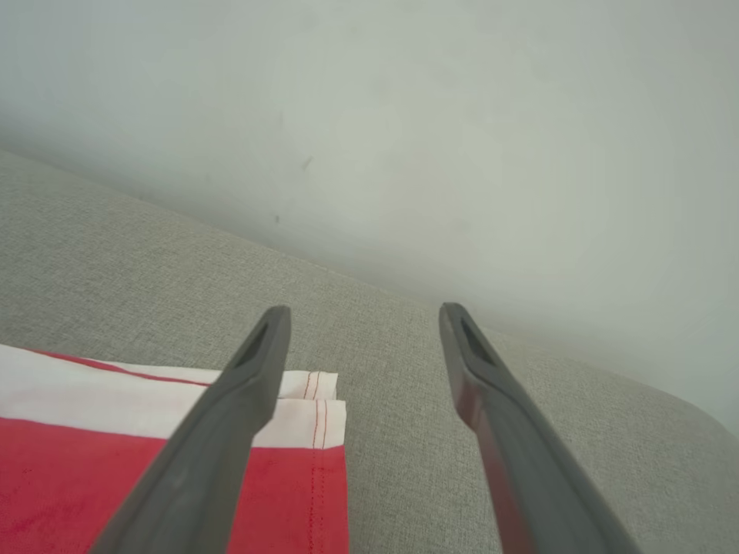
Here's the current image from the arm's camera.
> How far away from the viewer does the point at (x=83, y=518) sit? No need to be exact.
6 inches.
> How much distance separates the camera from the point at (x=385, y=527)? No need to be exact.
7 inches.
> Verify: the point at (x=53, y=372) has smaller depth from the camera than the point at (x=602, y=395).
Yes.
